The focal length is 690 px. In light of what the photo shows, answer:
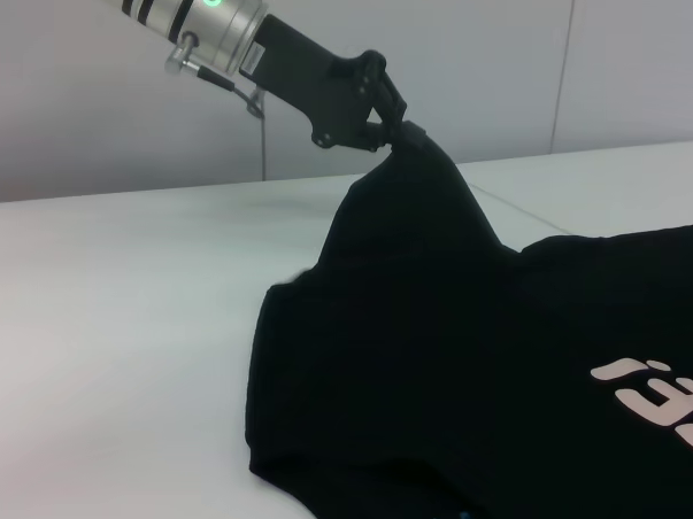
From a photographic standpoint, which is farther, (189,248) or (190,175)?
(190,175)

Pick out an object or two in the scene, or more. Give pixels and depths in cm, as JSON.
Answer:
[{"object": "sleeve", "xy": [406, 208], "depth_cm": 54.3}]

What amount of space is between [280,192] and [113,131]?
0.178 m

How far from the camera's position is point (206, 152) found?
2.466 feet

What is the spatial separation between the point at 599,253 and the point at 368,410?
0.943 ft

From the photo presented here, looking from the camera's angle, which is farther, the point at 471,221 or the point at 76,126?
the point at 76,126

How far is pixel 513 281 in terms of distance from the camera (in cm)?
50.9

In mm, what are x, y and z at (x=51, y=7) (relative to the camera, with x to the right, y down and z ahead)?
(-270, -230, 648)

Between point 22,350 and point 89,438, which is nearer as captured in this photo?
point 89,438

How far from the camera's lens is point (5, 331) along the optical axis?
1.433ft

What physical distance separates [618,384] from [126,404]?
27.0cm

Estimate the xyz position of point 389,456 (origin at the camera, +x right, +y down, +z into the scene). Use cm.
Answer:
(2.0, 9.3, 32.9)

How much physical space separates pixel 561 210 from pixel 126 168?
0.443 m

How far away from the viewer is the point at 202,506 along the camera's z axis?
300mm

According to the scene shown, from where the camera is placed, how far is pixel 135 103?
706 millimetres

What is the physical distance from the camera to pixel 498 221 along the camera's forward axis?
2.132 feet

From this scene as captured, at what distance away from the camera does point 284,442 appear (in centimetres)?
33.5

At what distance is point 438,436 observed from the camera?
1.130 feet
